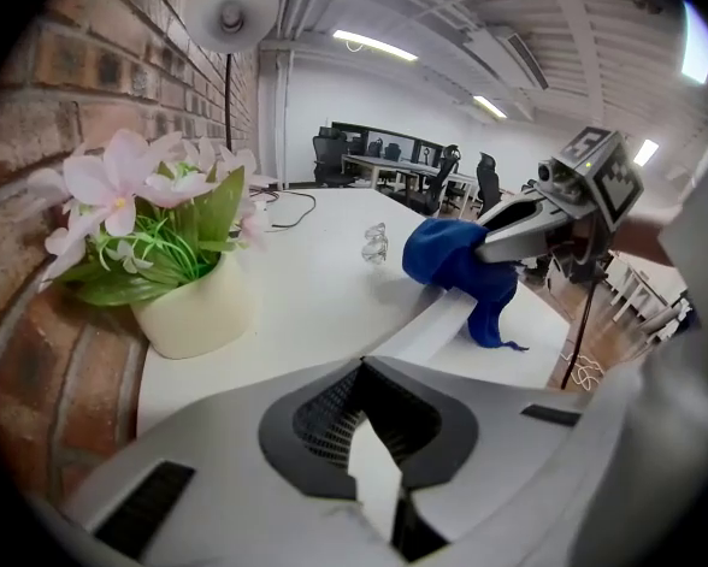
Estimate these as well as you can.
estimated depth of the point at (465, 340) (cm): 19.6
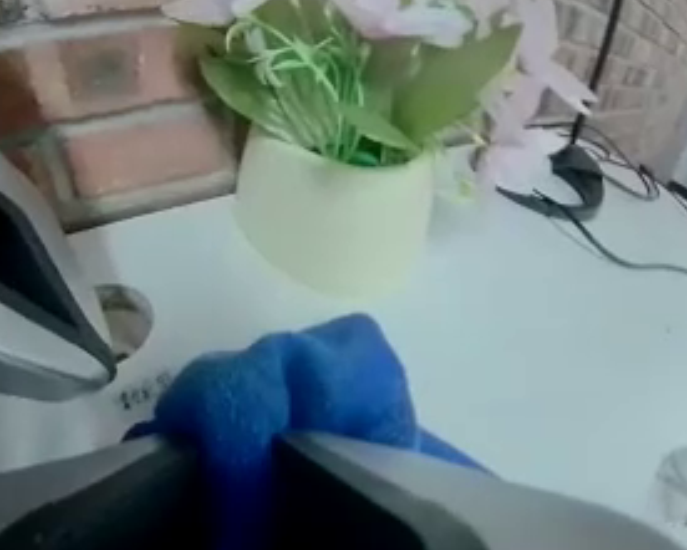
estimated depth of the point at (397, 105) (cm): 17.3
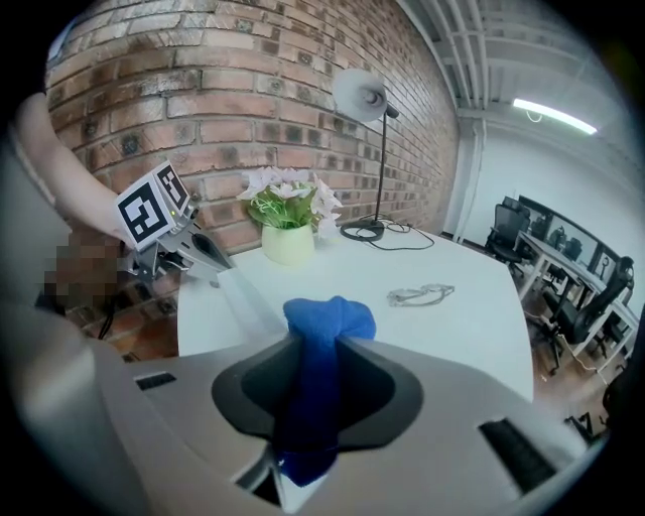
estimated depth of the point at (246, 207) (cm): 33.2
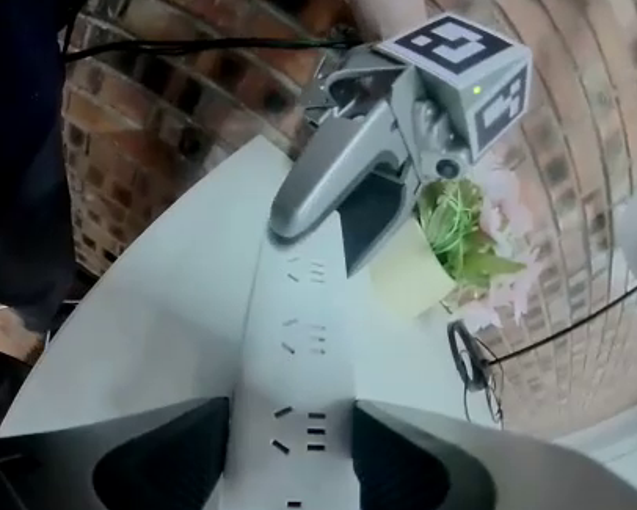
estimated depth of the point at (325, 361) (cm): 9.7
